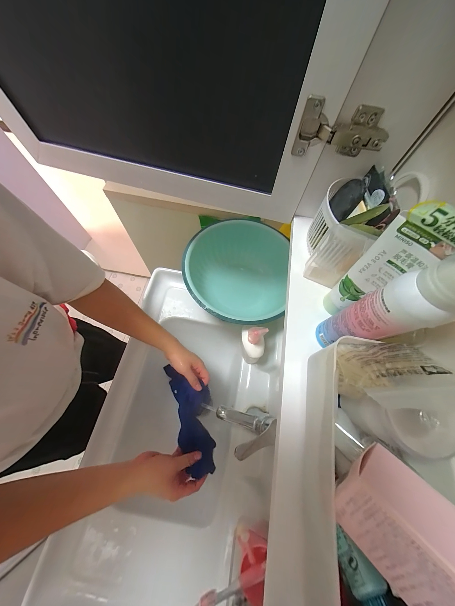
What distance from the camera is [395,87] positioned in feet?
0.808

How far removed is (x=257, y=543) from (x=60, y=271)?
1.934 ft

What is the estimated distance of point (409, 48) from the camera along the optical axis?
0.205m

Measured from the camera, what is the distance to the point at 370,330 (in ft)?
0.615

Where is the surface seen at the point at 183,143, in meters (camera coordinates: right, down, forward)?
(-0.062, -0.225, 0.273)

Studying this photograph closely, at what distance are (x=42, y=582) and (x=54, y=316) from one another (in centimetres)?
54.4

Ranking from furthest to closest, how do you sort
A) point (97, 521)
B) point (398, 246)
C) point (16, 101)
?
point (97, 521) → point (16, 101) → point (398, 246)

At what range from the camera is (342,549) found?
0.481ft

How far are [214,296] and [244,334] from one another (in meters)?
0.188

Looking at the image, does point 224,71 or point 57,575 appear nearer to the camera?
point 224,71

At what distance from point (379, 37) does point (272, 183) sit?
0.549ft

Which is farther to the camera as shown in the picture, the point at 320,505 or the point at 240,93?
the point at 320,505

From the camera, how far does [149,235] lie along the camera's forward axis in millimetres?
912

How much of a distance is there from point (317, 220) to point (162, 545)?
773 millimetres

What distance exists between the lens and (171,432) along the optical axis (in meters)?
0.570

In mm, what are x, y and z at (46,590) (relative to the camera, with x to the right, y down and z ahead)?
(-352, 559, 376)

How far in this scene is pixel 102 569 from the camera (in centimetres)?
41.2

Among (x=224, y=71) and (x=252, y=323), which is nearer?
(x=224, y=71)

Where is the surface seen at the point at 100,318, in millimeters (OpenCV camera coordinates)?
(-274, 34, 417)

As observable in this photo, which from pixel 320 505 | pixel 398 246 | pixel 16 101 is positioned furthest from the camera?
pixel 16 101

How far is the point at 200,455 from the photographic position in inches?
16.08

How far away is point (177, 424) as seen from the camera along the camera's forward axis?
1.908ft

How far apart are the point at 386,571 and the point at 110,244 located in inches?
84.39
